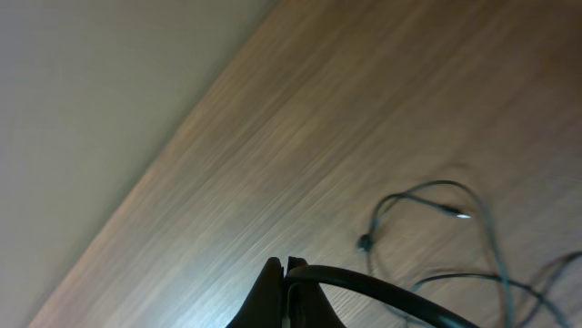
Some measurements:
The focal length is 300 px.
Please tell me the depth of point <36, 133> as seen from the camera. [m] 0.371 metres.
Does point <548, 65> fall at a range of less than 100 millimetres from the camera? No.
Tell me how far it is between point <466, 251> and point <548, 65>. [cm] 20.7 centimetres.
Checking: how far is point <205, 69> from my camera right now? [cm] 47.5 centimetres.
